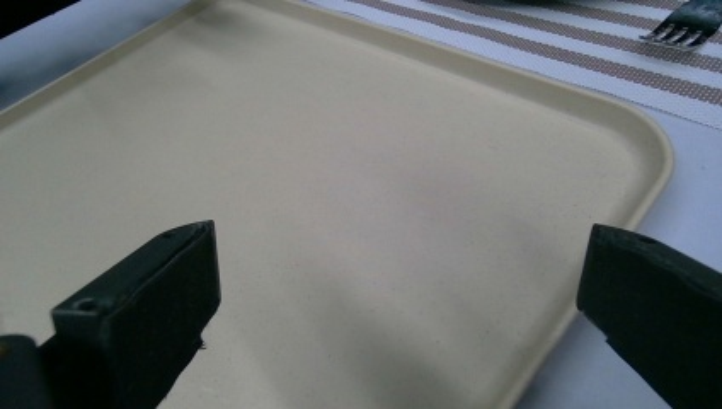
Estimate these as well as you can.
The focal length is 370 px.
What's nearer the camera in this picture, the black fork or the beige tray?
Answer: The beige tray.
